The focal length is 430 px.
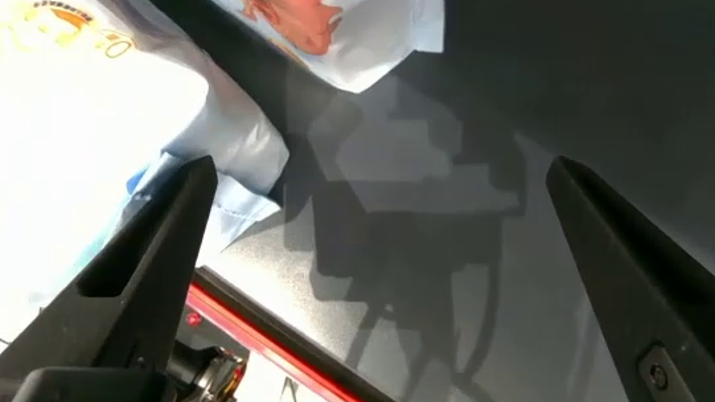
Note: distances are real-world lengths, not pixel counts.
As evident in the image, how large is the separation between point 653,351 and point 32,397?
0.103 meters

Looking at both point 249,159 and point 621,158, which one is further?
point 621,158

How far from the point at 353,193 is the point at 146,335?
0.126 m

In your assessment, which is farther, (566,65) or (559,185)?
(566,65)

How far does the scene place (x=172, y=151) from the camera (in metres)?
0.103

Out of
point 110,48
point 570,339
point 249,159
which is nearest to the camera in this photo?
point 110,48

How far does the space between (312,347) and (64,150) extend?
13.7cm

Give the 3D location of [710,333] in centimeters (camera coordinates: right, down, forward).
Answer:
(5.7, 2.2, 7.2)

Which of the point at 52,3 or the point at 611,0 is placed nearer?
the point at 52,3

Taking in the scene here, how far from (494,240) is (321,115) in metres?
0.097

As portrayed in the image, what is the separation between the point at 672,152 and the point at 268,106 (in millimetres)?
184

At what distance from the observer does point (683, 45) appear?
7.66 inches

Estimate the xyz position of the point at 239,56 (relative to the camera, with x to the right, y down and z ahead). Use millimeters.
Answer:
(-57, -70, 204)

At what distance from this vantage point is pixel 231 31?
0.669 feet

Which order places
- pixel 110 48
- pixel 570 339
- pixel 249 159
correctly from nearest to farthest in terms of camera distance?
pixel 110 48, pixel 249 159, pixel 570 339

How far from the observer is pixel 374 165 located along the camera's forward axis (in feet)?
0.655

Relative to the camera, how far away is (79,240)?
0.328 feet

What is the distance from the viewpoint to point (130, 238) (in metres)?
0.089

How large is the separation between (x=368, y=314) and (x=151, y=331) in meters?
0.123

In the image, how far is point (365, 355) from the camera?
7.75 inches

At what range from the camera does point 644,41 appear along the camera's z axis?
196 mm

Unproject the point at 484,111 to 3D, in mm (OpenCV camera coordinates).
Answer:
(58, -41, 199)

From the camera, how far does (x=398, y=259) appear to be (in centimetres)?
19.7
